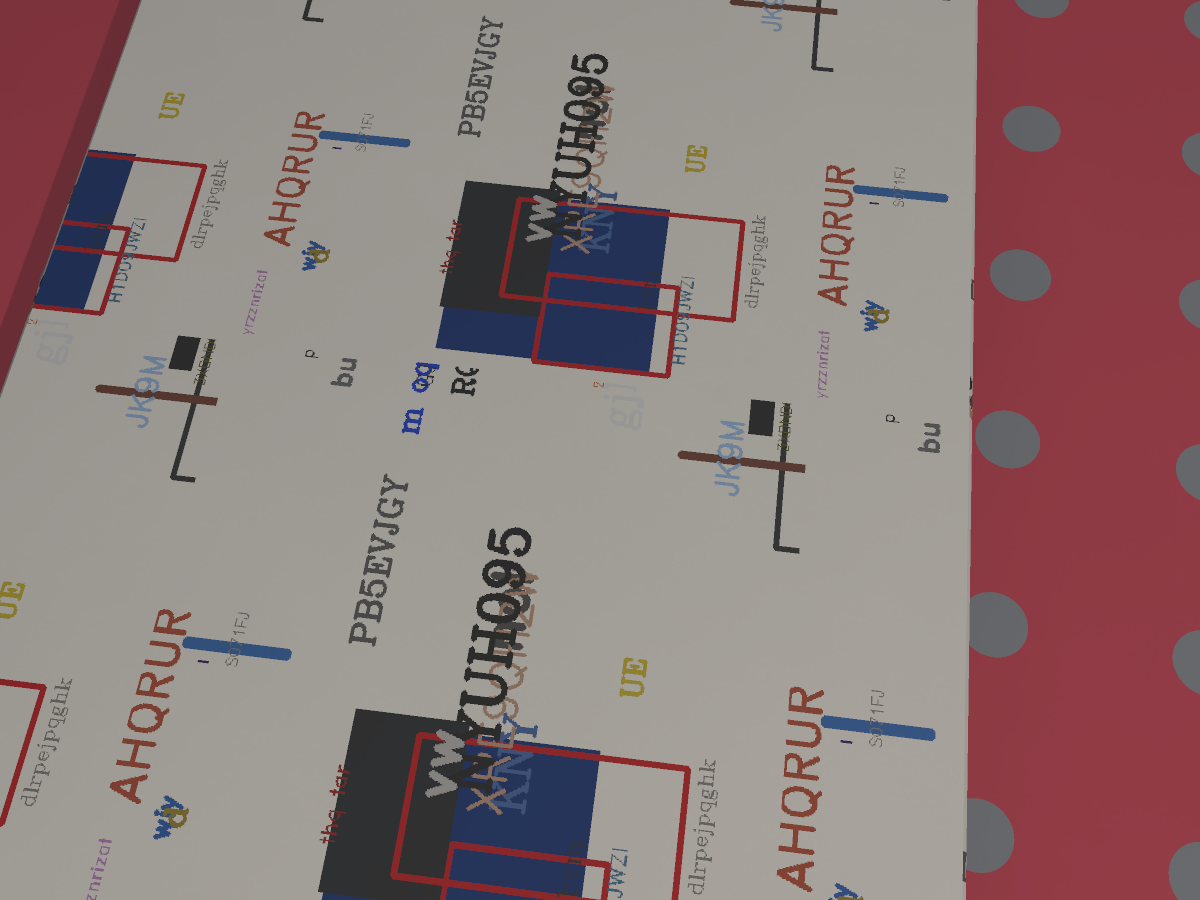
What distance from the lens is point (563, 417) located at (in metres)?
0.29

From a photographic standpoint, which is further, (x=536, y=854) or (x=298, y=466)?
(x=298, y=466)

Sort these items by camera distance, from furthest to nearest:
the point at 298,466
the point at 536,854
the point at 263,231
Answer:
the point at 263,231 > the point at 298,466 > the point at 536,854

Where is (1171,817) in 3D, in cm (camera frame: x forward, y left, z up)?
(31.6, -12.9, -8.3)

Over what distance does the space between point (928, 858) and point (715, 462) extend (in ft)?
0.29

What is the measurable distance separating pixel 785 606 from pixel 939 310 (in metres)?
0.08

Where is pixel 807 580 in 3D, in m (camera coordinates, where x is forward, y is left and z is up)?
(0.279, -0.042, -0.026)

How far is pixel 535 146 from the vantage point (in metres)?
0.33

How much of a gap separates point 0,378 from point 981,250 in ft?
0.87

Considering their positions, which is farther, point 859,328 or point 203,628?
point 859,328

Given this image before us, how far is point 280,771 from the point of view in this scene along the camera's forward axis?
0.862ft

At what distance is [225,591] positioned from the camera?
27.8cm

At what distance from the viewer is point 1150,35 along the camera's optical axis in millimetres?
416

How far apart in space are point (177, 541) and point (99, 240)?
0.256 feet

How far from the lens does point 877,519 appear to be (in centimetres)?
28.5

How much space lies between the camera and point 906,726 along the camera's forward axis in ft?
0.87

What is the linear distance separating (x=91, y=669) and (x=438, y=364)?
0.306 feet

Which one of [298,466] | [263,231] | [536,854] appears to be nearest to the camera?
[536,854]

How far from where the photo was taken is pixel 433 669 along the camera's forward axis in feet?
0.89

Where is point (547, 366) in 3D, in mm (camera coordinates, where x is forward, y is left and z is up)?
(301, 11, 18)

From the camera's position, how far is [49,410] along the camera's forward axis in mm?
296

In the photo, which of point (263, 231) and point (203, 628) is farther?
point (263, 231)

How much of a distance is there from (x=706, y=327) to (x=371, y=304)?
0.242 ft
